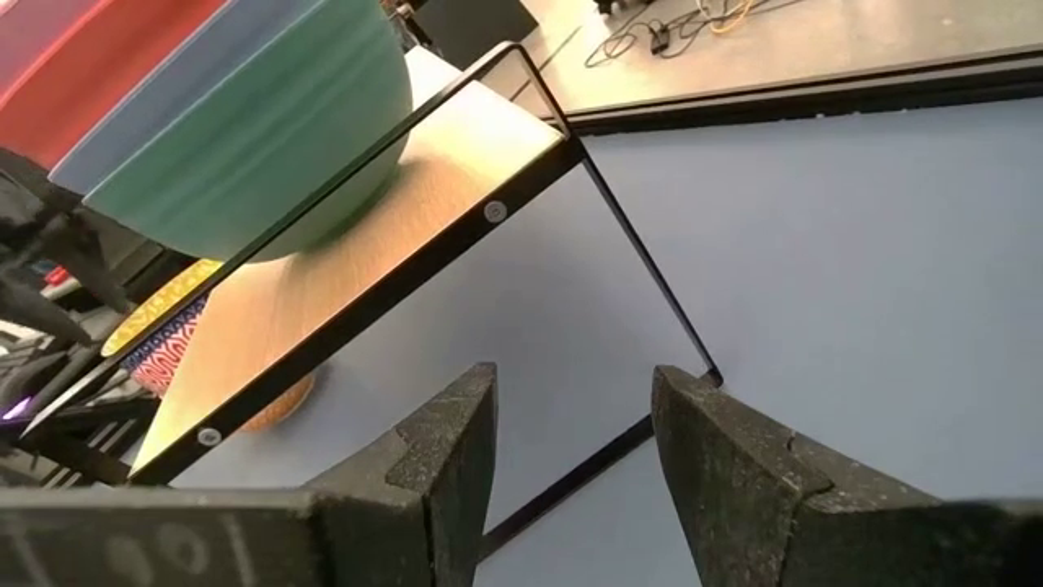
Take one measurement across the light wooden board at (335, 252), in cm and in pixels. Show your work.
True span ≈ 20.4 cm
Opposite edges: (173, 380), (519, 109)
Span in the image = √((519 - 173)² + (380 - 109)²) = 439 px
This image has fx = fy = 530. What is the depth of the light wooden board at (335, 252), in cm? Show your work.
Distance from the camera = focal length · true span / span in the image = 530 · 20.4 / 439 = 24.6 cm
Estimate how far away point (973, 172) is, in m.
0.27
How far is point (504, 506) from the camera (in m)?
0.28
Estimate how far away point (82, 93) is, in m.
0.17
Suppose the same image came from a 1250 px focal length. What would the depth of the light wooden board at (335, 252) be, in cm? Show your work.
Distance from the camera = focal length · true span / span in the image = 1250 · 20.4 / 439 = 58.1 cm
